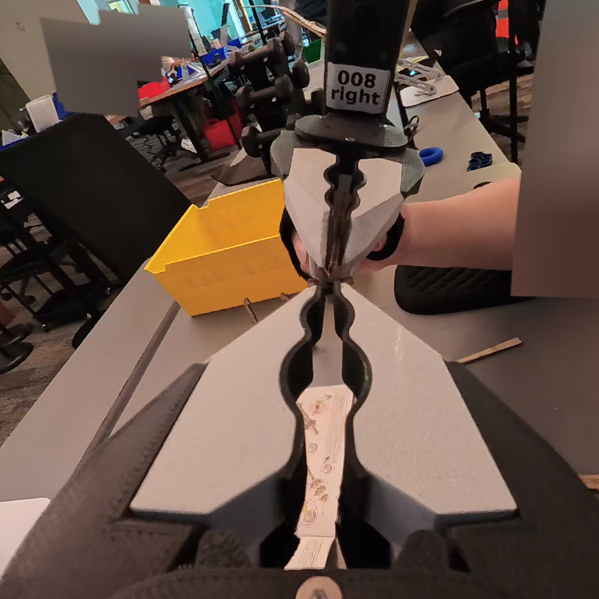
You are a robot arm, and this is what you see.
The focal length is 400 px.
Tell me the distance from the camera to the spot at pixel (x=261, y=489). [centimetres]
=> 6.7
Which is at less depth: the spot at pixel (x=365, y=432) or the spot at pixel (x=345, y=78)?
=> spot at pixel (x=365, y=432)
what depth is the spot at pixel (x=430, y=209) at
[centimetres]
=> 36.2
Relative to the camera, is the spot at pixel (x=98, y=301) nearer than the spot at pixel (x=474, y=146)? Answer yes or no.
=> No
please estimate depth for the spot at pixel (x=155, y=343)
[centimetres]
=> 62.8
